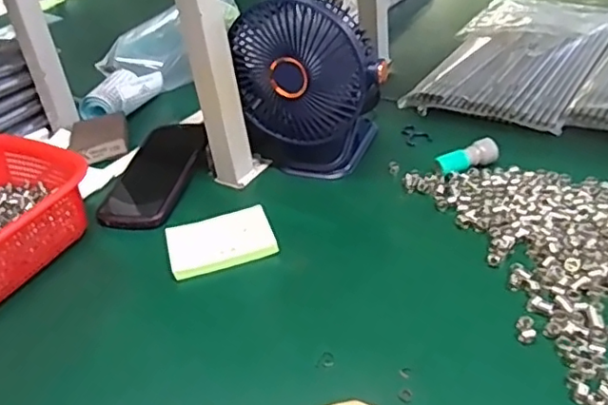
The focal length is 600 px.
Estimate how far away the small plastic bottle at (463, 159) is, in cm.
59.7
